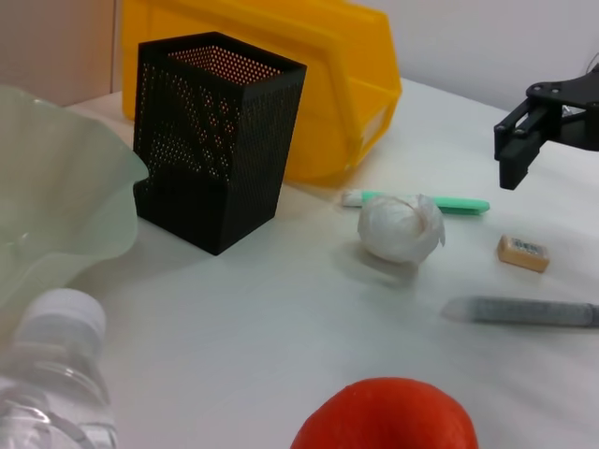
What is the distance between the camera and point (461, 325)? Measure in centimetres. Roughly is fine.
34
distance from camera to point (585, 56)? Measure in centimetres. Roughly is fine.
75
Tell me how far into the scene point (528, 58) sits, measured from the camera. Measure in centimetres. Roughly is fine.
77
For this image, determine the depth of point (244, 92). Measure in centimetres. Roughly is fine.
30
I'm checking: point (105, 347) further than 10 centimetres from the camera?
Yes.
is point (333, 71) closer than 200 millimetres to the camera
No.
